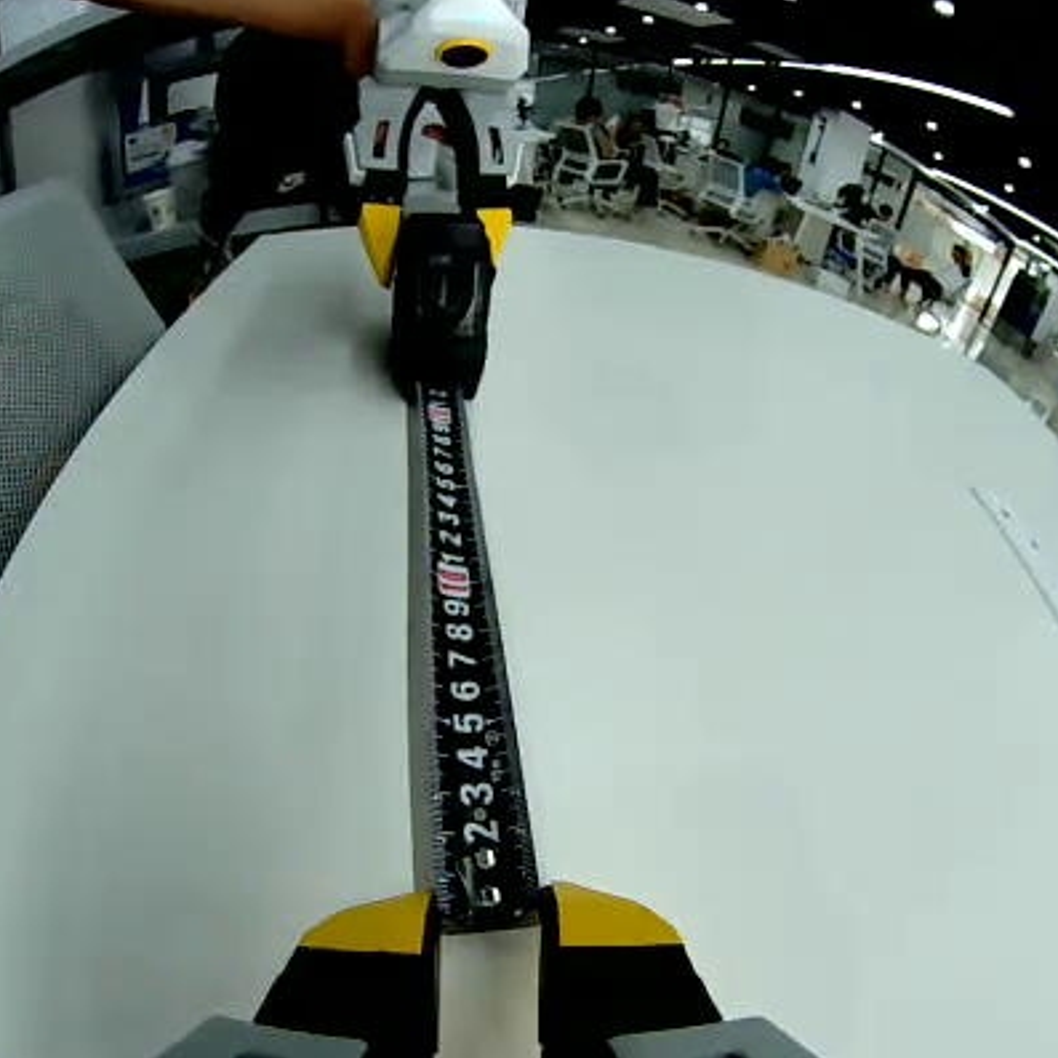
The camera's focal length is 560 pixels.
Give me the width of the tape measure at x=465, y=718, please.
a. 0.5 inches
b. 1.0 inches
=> b
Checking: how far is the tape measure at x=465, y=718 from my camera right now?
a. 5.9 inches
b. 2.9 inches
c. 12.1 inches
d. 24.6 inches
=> a
